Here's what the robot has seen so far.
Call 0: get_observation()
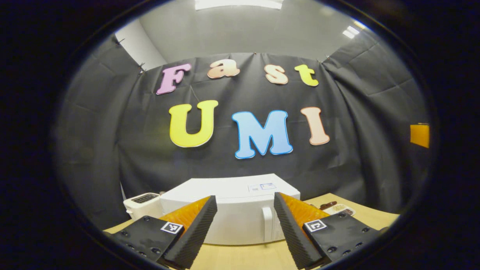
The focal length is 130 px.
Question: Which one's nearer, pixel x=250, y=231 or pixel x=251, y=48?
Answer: Pixel x=250, y=231.

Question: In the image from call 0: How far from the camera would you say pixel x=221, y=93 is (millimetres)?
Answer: About 818 mm.

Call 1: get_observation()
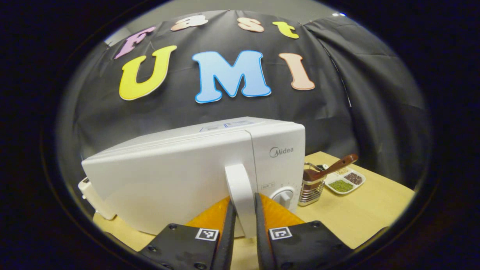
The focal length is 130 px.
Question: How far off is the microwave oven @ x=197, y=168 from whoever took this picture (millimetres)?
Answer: About 120 mm.

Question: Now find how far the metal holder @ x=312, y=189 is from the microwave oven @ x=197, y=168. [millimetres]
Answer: About 280 mm.

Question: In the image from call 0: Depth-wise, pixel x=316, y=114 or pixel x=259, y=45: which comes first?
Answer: Pixel x=316, y=114.

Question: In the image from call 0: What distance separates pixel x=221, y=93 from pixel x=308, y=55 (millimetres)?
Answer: About 2320 mm.

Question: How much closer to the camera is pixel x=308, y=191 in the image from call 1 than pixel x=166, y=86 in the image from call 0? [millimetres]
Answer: 603 mm.

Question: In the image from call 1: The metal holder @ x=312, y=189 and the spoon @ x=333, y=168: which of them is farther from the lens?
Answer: The metal holder.

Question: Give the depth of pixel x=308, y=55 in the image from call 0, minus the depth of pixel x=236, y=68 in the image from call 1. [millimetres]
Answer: 1204 mm.

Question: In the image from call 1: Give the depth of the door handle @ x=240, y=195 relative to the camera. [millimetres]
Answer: About 103 mm.

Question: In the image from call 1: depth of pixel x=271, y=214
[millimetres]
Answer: About 87 mm.

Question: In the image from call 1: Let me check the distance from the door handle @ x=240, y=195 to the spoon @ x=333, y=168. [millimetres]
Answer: About 228 mm.

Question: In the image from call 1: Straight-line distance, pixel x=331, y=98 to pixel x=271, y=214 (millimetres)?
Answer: About 878 mm.

